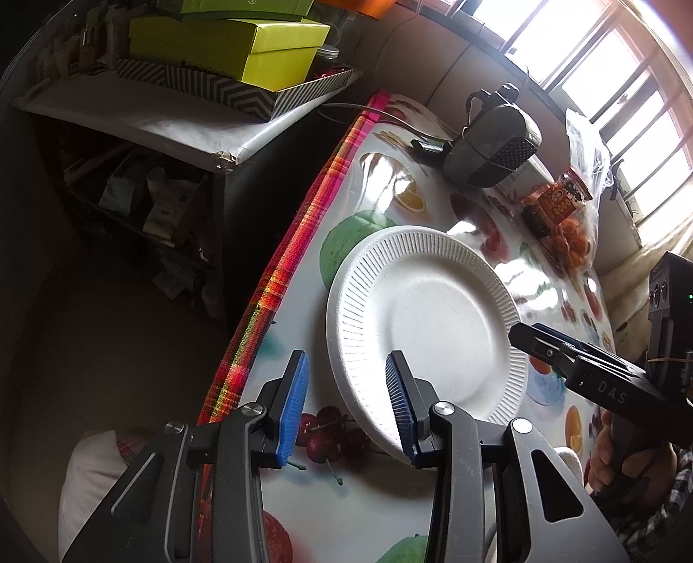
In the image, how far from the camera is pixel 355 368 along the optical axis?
13.5 centimetres

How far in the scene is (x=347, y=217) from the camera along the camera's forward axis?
195 mm

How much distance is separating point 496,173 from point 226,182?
32.2 cm

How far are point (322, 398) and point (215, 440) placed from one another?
7.5 cm

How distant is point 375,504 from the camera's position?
11.5 centimetres

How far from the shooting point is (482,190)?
33.8cm

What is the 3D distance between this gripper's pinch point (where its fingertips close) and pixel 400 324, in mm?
54

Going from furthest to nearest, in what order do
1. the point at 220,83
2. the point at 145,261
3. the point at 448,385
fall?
the point at 145,261 > the point at 220,83 > the point at 448,385

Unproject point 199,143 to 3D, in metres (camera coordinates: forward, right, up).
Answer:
(0.184, -0.129, 0.130)

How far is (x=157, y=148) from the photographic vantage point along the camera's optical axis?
180mm

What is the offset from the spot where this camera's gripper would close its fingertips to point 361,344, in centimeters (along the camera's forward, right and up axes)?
(1.5, 1.0, 0.5)

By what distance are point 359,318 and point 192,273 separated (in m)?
0.587

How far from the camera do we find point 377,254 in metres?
0.176

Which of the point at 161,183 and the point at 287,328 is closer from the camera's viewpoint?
the point at 287,328

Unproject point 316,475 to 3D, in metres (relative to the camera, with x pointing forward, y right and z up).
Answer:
(0.113, -0.014, -0.096)

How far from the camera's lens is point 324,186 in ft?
0.675

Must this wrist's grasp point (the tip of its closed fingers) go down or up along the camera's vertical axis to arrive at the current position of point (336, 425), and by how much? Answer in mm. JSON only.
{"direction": "down", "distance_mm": 37}

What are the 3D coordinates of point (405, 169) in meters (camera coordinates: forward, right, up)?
(0.261, 0.066, 0.130)

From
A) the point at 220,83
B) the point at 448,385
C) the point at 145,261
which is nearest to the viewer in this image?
the point at 448,385

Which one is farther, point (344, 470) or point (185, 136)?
point (185, 136)

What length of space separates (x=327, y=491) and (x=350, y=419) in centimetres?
4.4

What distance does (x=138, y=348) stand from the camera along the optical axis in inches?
22.79

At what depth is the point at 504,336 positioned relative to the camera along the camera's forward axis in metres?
0.193

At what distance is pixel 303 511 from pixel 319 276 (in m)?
0.138

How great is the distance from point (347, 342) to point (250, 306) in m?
0.058

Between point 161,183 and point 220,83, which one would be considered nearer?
point 220,83

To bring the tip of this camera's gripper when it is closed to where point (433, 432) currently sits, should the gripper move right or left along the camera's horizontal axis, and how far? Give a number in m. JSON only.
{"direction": "right", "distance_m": 0.028}
